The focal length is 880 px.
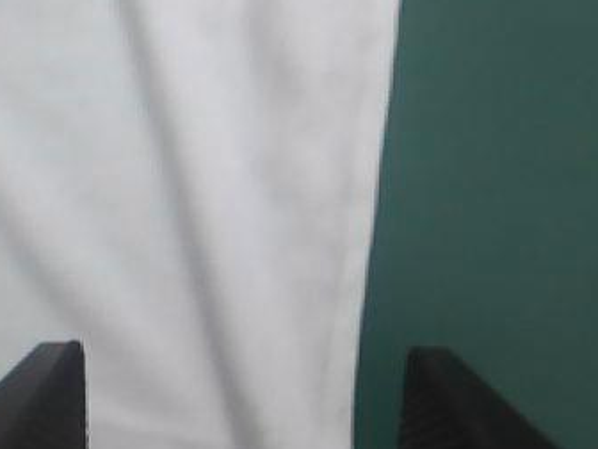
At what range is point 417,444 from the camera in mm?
114

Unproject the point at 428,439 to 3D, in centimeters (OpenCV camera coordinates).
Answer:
(1.5, 2.6, 10.9)

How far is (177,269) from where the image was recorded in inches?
12.40

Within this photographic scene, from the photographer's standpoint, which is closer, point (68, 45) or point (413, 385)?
point (413, 385)

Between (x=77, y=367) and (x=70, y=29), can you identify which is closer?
(x=77, y=367)

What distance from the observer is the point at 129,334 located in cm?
31.5

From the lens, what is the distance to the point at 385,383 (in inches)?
12.07

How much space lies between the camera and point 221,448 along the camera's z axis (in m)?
0.308

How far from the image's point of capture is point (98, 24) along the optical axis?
1.052 ft

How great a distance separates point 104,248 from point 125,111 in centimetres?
5.1

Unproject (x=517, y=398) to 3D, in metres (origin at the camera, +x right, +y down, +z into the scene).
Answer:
(0.072, 0.058, 0.305)

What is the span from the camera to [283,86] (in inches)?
12.34

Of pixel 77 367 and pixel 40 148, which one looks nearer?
pixel 77 367

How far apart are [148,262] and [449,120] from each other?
119 mm

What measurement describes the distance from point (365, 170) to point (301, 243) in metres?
0.034

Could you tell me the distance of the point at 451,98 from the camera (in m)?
0.314

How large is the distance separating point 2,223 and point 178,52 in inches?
3.58

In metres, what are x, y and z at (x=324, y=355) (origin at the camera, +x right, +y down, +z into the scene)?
(0.009, 0.045, 0.306)

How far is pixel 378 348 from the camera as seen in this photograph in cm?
30.8

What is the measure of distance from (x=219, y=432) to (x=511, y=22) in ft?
0.578

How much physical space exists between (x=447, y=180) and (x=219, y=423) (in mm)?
116
